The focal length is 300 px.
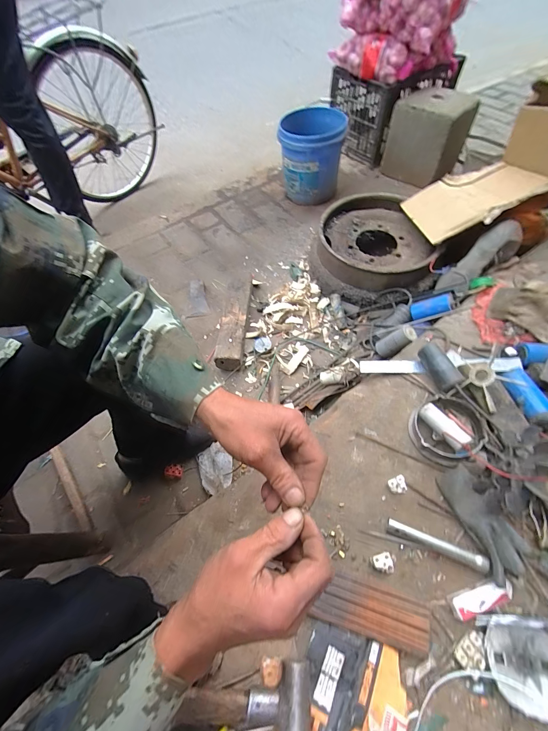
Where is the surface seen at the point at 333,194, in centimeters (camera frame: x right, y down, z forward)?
(26.5, -76.0, 132.5)

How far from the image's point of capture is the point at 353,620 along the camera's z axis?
1.491 feet

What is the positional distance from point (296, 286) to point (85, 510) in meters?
0.90

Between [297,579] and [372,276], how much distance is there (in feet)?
2.81

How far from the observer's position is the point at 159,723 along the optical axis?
0.727ft

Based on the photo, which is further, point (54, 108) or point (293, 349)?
point (54, 108)

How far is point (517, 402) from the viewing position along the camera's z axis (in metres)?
0.60

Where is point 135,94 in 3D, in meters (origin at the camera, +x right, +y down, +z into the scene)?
(-0.809, -1.585, 1.742)

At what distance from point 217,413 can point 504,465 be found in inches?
19.14

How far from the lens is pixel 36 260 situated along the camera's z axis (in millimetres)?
267

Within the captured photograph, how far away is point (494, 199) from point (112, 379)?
3.479 feet

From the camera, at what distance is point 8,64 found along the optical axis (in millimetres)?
1028

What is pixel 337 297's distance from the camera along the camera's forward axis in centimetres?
96.6

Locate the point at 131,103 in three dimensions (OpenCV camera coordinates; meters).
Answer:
(-0.841, -1.551, 1.765)

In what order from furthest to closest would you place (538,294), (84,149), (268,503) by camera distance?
(84,149), (538,294), (268,503)

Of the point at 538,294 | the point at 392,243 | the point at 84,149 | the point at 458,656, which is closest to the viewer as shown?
the point at 458,656

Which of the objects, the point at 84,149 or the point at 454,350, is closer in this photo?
the point at 454,350

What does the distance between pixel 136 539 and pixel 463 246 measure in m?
1.17

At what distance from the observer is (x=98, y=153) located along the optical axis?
5.442 ft

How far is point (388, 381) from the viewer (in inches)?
27.21

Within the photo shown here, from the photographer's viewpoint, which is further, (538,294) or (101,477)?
(101,477)

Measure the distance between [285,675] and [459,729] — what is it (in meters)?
0.24

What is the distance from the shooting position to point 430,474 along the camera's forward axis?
574 millimetres
